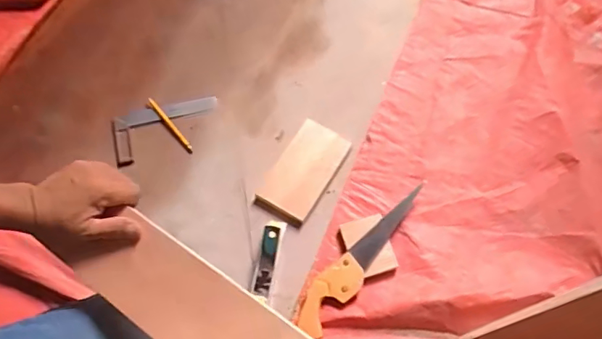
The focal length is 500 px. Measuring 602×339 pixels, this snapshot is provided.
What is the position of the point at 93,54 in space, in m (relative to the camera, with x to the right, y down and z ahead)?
(-0.420, -0.233, 1.013)

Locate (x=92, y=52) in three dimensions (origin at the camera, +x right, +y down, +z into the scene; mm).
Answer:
(-421, -236, 1013)

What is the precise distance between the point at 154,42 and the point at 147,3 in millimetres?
133

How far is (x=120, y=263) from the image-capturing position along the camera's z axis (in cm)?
59.6

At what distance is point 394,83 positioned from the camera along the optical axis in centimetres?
102.4

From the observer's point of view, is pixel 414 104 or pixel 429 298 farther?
pixel 414 104

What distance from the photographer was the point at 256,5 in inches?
43.92

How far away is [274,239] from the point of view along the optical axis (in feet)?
2.703

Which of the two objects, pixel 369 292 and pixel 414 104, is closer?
pixel 369 292

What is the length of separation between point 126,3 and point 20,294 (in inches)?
24.18

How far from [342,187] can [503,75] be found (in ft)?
1.402

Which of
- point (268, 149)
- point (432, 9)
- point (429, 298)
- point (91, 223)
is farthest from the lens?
point (432, 9)

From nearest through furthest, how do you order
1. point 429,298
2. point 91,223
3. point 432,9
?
point 91,223 → point 429,298 → point 432,9

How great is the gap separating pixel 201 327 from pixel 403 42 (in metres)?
0.757

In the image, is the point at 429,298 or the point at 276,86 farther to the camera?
the point at 276,86

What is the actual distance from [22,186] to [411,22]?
0.842 metres

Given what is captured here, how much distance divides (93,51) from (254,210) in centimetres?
47.0

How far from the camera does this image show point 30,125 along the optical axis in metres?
0.970

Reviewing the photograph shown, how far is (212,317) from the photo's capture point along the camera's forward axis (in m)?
0.570

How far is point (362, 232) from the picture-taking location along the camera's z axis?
34.81 inches

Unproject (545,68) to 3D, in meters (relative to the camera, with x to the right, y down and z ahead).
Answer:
(0.501, -0.207, 1.025)

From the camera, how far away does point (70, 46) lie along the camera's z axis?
1.018 metres

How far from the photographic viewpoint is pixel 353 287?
837 millimetres
